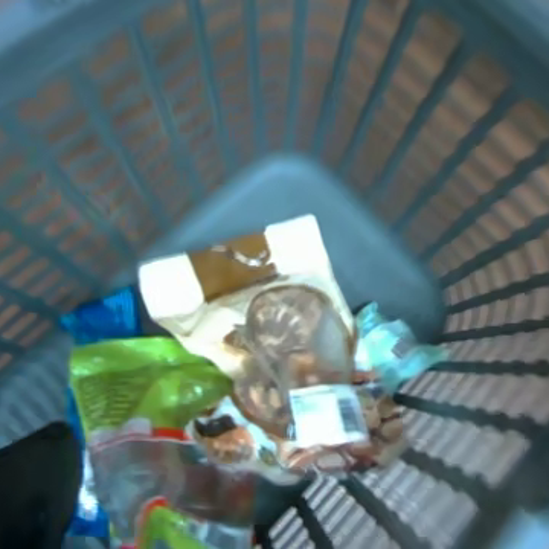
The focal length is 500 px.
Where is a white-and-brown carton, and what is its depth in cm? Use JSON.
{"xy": [231, 275], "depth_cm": 41.3}
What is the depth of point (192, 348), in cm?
37.7
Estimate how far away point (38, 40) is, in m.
0.20
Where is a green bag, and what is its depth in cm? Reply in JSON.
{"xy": [139, 388], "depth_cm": 35.6}
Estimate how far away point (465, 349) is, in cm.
35.1
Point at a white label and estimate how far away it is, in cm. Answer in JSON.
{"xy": [327, 412], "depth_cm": 32.9}
